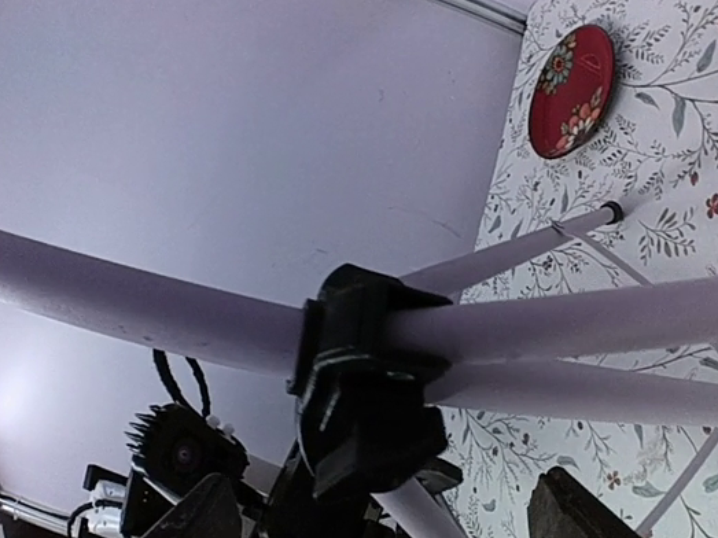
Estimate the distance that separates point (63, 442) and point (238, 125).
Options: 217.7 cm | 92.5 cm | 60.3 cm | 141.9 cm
60.3 cm
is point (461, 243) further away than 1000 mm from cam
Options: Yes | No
No
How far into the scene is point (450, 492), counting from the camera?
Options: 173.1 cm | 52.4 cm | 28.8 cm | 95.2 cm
52.4 cm
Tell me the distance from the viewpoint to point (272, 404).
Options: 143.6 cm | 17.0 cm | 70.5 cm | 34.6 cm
70.5 cm
